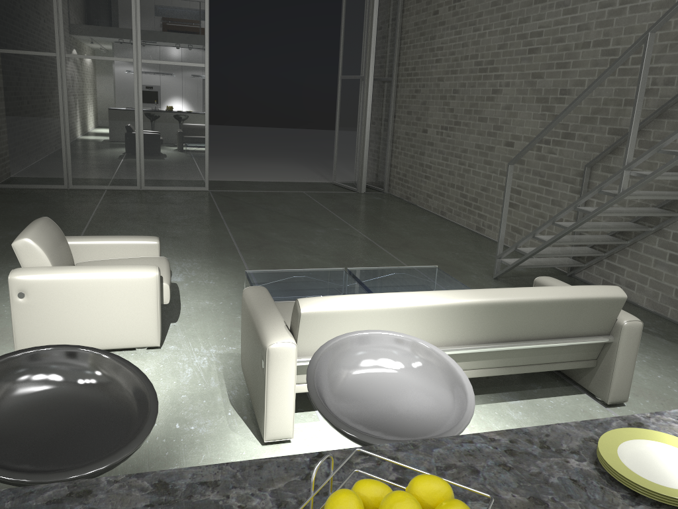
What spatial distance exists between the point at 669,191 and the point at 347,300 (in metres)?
3.20

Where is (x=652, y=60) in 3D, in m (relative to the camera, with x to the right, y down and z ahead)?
(2.66, -1.64, 4.98)

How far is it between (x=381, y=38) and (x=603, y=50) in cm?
570

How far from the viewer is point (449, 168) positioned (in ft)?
27.9

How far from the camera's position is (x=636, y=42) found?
3.96 m

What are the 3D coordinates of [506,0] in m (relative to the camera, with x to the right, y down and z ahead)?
(2.01, -3.04, 7.04)

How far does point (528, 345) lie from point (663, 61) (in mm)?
3227

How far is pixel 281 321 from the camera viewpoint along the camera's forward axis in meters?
2.85

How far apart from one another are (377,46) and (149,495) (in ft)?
35.1

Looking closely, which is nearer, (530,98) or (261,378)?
(261,378)

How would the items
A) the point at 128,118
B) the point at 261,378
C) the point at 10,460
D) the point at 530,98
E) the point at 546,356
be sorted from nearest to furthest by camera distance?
1. the point at 10,460
2. the point at 261,378
3. the point at 546,356
4. the point at 530,98
5. the point at 128,118

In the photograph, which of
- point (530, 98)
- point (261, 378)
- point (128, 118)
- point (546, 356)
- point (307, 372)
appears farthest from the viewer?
point (128, 118)

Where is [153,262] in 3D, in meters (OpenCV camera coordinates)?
(-1.31, 0.05, 4.15)

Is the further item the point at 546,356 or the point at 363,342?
the point at 546,356

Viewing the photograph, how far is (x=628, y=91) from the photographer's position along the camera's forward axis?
524 cm

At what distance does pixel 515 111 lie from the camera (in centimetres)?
692

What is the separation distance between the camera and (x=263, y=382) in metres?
2.70

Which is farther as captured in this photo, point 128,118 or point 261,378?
point 128,118

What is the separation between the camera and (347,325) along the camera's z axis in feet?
8.98

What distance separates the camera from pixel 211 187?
10.2m

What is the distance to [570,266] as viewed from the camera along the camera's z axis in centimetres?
568

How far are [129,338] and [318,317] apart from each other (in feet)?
5.10

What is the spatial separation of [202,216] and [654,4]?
18.2 feet
